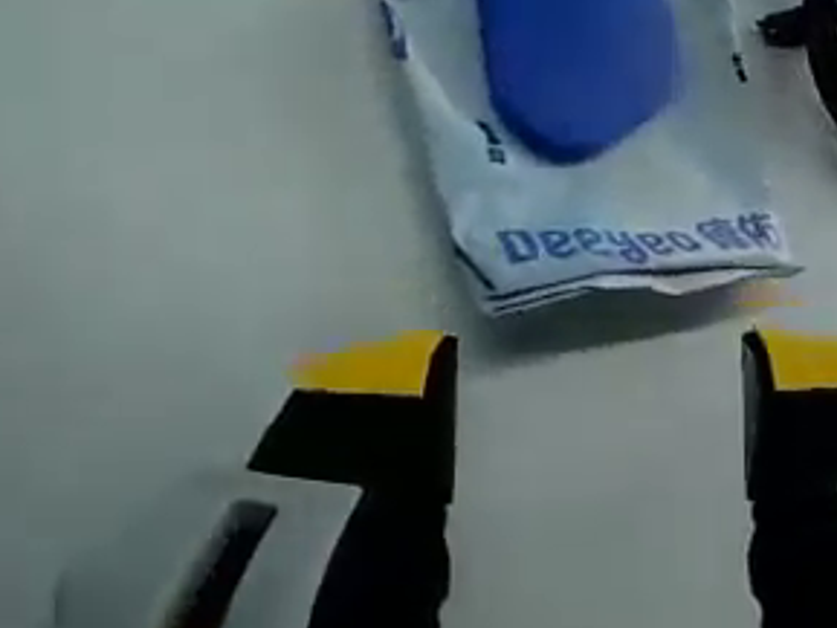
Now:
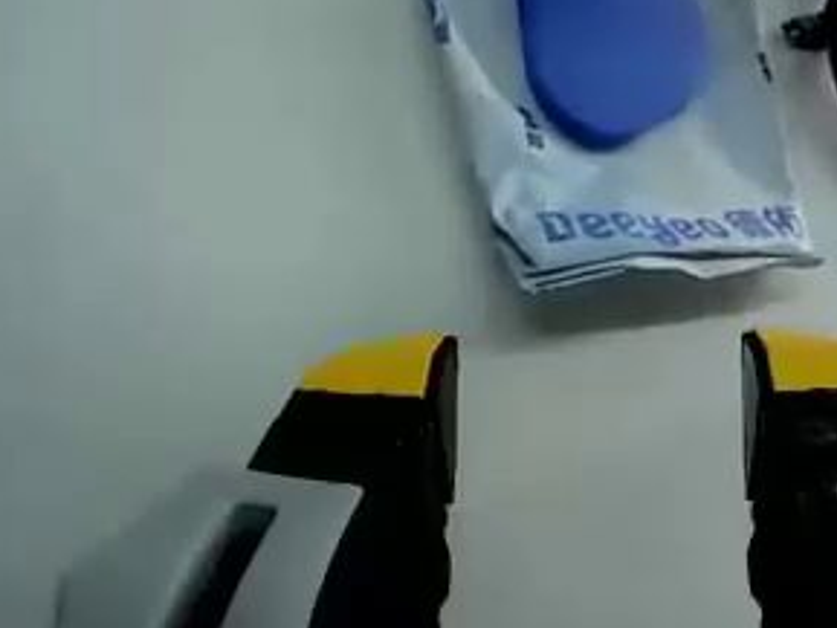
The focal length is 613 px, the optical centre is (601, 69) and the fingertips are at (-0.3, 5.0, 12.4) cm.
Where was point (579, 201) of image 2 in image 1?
[542, 218]
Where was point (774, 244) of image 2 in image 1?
[750, 255]
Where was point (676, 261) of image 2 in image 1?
[644, 279]
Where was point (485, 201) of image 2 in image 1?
[445, 220]
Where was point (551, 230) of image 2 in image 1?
[513, 250]
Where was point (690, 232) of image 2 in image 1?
[660, 247]
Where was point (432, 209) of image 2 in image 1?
[393, 228]
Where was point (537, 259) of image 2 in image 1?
[497, 281]
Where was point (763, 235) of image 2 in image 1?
[737, 247]
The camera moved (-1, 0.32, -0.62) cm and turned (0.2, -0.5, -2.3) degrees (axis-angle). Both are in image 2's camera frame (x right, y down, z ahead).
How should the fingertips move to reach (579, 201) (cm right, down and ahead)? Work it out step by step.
Same point in image 1: (542, 218)
Lens distortion: small
Without the rotation = (542, 218) rotated by (-0.2, 0.5, 2.3) degrees = (541, 218)
Disparity in x = 541 - 579 = -38 px
Pixels from centre = 541 - 601 = -60 px
Depth = (focal length * move right - pixels from centre * move ahead) / disparity = (613 * (-1) - (-60) * (-0.62)) / (-38) = (-613 - 37.2) / (-38) = -650.2 / (-38) = 17.1 cm
Right of the camera = (x - centre x) * depth / focal length = (579 - 601) * 17.1 / 613 = -0.6 cm
Down from the camera = (y - centre y) * depth / focal length = (201 - 69) * 17.1 / 613 = 3.7 cm
From the fingertips = (right, down, depth) - fingertips = (-0.6, 3.7, 17.1) - (-0.3, 5.0, 12.4) = (-0.3, -1.3, 4.7) cm
Between the fingers? no
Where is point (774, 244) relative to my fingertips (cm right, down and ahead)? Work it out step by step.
Same point in image 1: (750, 255)
Lens distortion: too large to triangulate
Depth by eye ~ 17.5 cm
Right of the camera ~ 5.2 cm
Down from the camera ~ 5.3 cm
From the fingertips = (right, down, depth) - fingertips = (5.2, 5.3, 17.5) - (-0.3, 5.0, 12.4) = (5.5, 0.3, 5.1) cm
Between the fingers? no
